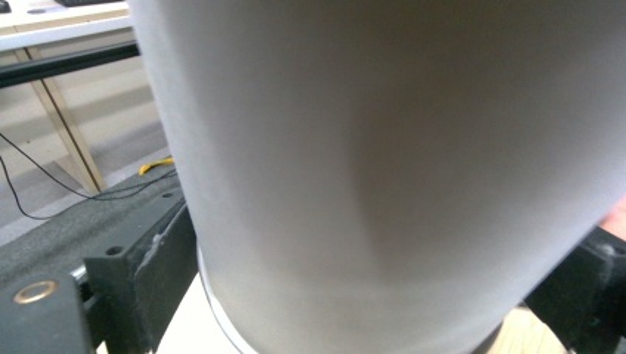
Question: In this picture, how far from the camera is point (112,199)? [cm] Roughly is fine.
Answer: 147 cm

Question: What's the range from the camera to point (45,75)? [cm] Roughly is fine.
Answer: 86 cm

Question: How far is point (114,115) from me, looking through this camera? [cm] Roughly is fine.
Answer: 143 cm

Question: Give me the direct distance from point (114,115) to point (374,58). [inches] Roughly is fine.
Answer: 66 in

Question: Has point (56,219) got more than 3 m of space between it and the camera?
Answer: no

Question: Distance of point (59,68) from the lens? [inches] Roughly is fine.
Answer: 34 in

